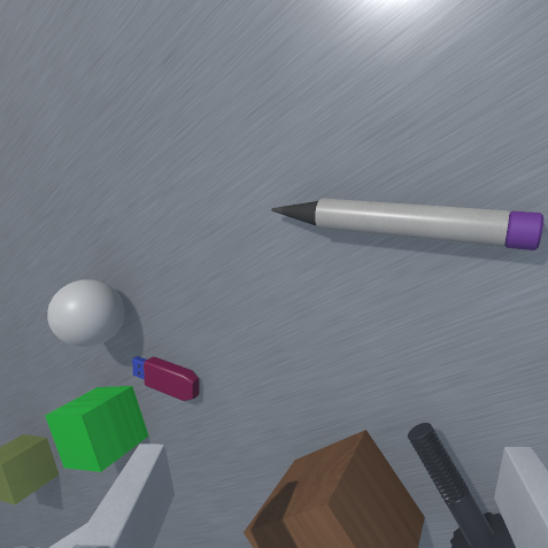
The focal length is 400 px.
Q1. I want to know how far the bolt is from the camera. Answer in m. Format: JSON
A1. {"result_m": 0.167}

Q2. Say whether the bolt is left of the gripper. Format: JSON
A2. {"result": false}

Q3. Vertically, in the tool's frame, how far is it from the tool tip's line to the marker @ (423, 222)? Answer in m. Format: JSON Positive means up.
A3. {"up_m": 0.070}

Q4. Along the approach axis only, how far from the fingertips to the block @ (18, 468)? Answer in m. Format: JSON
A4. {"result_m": 0.127}

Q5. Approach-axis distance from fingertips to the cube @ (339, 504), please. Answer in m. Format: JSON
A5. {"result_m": 0.017}

